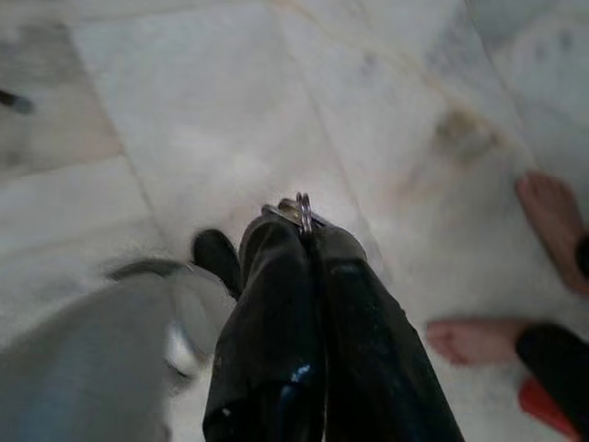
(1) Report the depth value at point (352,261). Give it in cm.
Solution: 7.0 cm.
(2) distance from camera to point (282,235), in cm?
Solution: 8.0 cm.
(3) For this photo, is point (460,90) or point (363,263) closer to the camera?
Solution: Point (363,263).
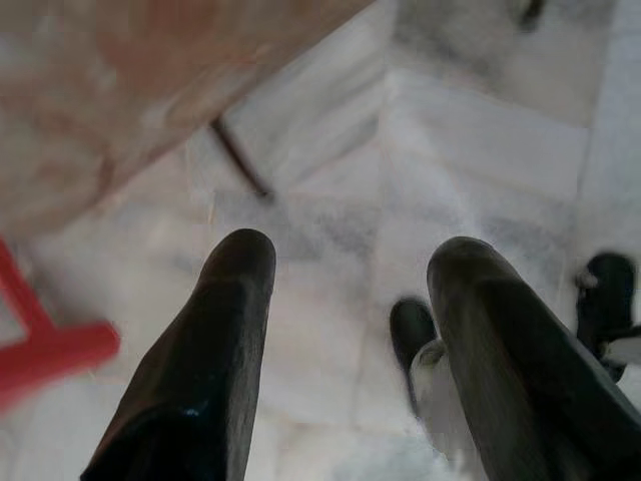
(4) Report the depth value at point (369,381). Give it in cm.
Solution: 64.1 cm.
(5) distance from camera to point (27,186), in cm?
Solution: 33.2 cm.
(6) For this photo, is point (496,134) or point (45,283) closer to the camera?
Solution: Point (496,134).
